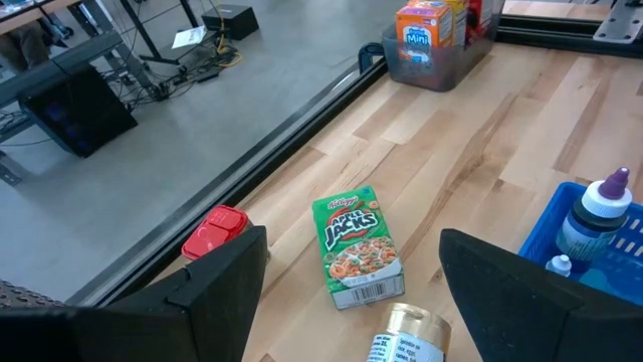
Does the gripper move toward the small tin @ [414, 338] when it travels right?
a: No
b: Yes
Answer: b
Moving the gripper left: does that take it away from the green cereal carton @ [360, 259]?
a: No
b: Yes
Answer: b
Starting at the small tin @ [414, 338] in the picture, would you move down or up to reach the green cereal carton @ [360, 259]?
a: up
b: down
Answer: a
